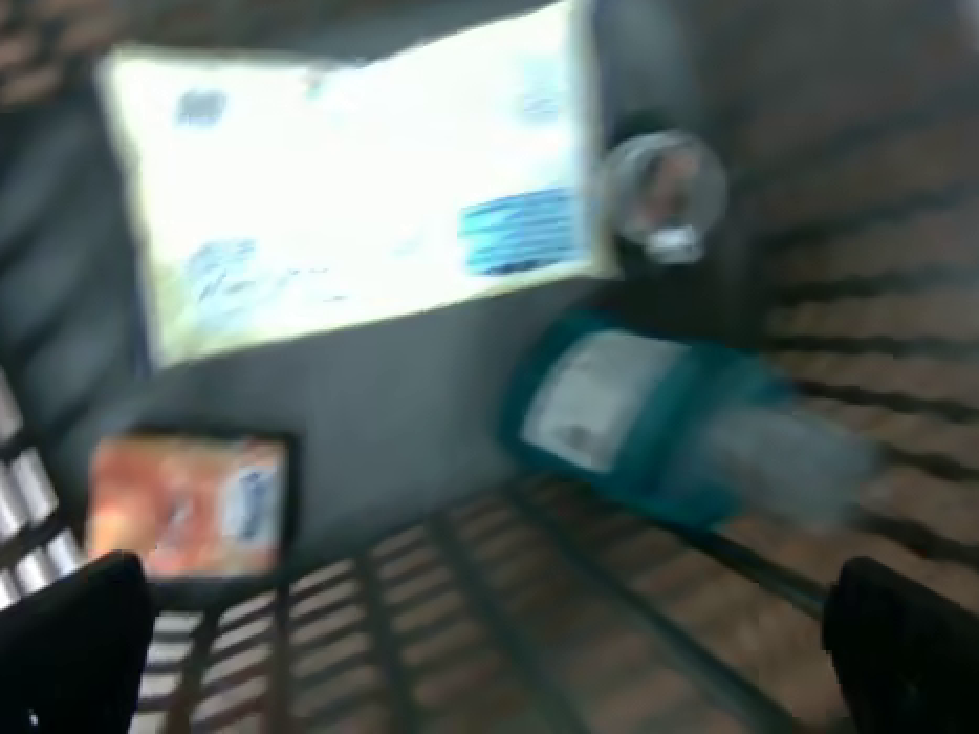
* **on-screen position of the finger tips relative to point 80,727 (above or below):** Above
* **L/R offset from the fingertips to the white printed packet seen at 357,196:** Left 6.2cm
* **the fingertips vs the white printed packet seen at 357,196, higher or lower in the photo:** Lower
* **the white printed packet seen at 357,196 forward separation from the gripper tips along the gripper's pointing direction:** 23.7cm
